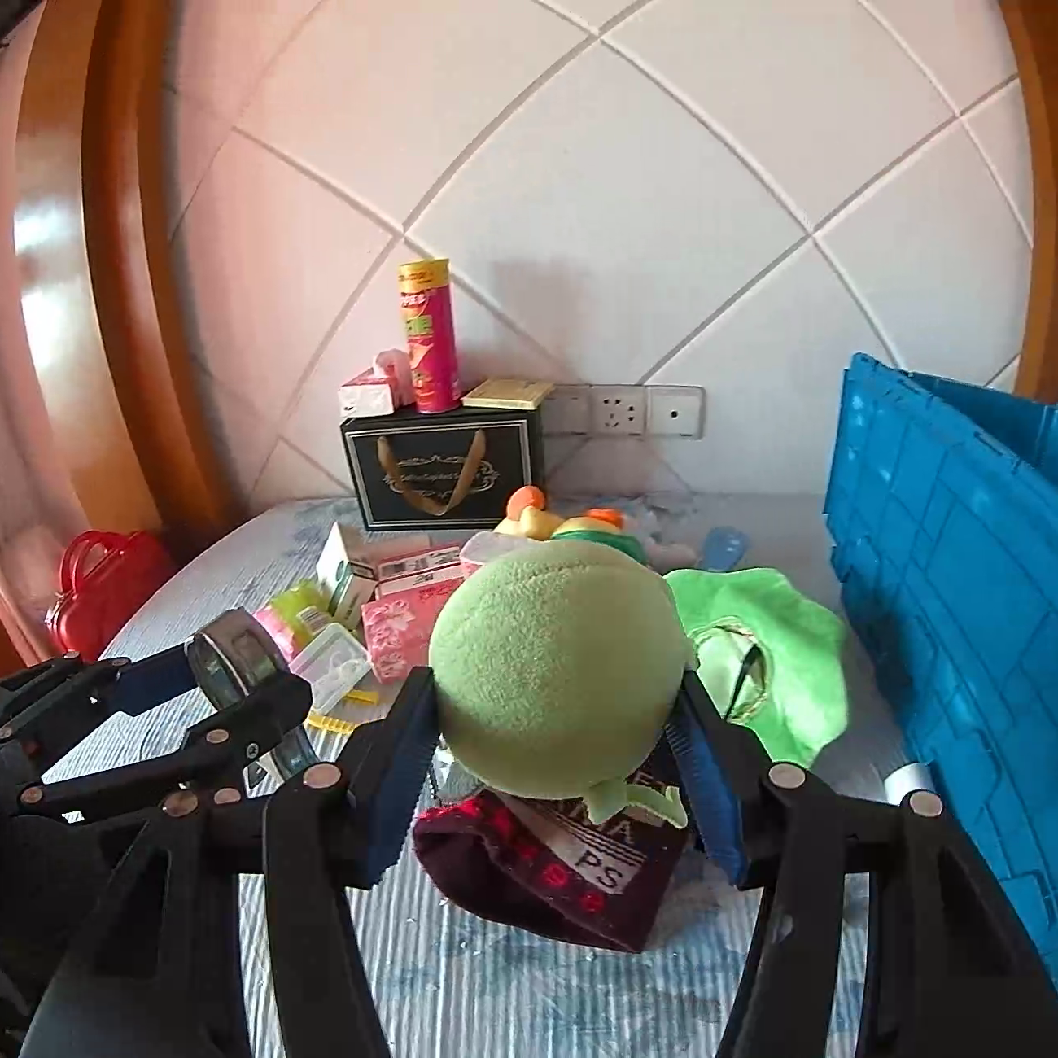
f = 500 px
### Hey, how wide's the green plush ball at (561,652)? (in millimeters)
About 56 mm, judging by the image.

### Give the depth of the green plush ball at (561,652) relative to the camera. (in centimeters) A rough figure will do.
Its depth is about 10 cm.

